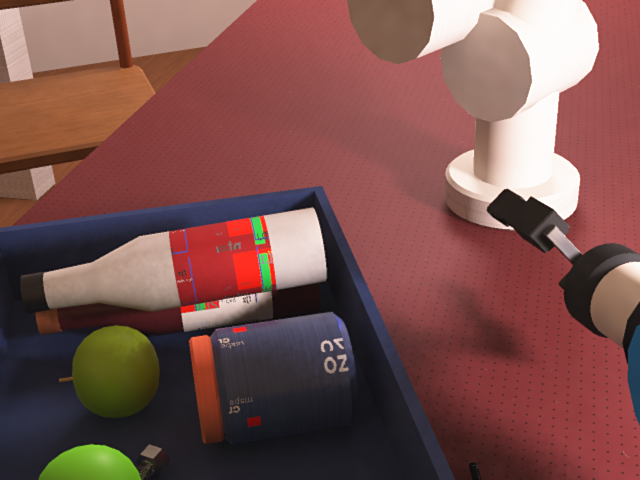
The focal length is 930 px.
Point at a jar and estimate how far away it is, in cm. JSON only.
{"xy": [274, 378], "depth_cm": 62.5}
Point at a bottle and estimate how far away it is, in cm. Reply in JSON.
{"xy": [190, 266], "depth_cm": 70.1}
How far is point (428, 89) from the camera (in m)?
1.26
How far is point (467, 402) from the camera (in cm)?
70.0
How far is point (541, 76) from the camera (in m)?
0.84
